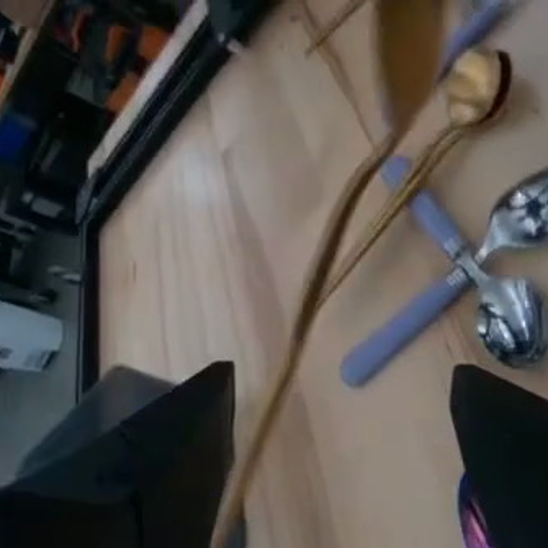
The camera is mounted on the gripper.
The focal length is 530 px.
Q: Required end-effector translation to the spoon at (x=543, y=205)? Use inches.
A: right: 4.0 inches, up: 0.5 inches and forward: 5.9 inches
Q: For the next grasp on the lilac handle at (x=370, y=357), shift left or shift right?
A: right
Q: Distance from the jaw tips to the lilac handle at (x=370, y=357) along the approach axis? Use inches.
A: 6.7 inches
